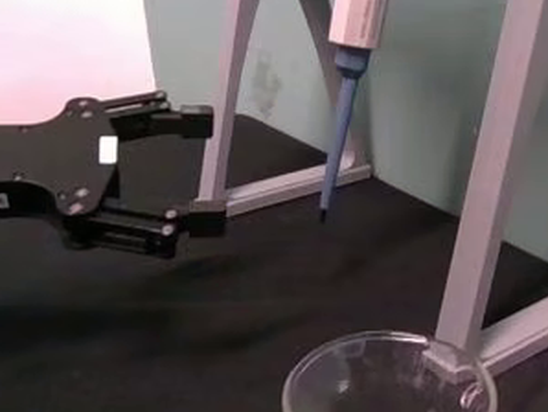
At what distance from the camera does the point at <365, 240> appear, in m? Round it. 0.55 metres
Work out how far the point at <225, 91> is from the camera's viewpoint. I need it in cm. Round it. 57 centimetres
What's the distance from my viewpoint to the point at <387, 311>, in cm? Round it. 45 centimetres
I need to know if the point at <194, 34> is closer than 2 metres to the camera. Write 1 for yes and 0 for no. 1
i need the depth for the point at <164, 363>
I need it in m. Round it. 0.42 metres
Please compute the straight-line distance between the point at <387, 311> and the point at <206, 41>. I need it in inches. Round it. 22 inches
